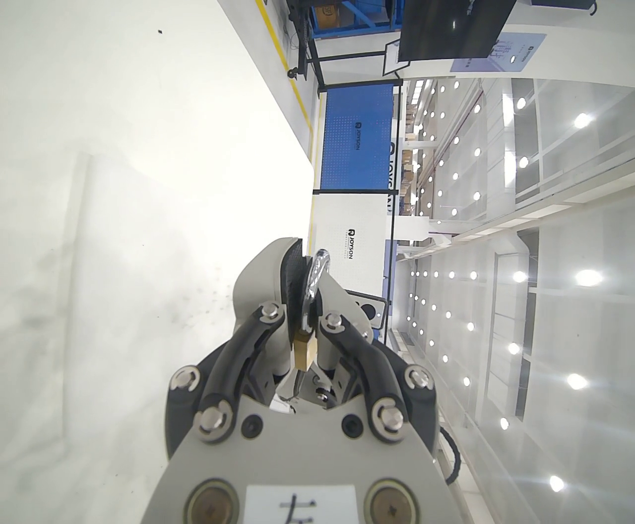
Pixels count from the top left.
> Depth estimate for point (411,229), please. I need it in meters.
About 4.961 meters from the camera.
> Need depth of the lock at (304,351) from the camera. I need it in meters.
That's 0.120 meters.
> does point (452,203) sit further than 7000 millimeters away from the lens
no
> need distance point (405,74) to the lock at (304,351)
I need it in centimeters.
It's about 366.4 centimeters.
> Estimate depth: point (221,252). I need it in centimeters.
It's about 30.1 centimeters away.
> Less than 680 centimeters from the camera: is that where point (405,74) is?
yes
